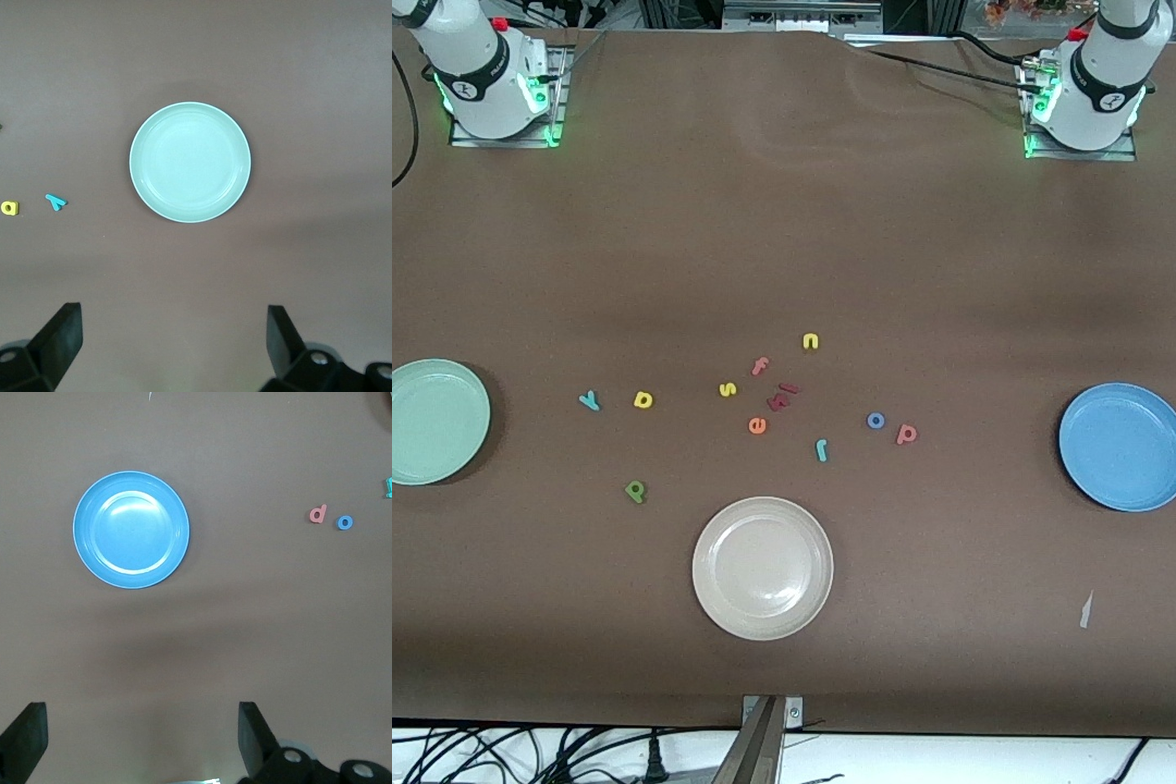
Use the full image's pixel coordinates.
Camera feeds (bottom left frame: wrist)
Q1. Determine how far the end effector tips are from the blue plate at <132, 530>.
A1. 437mm

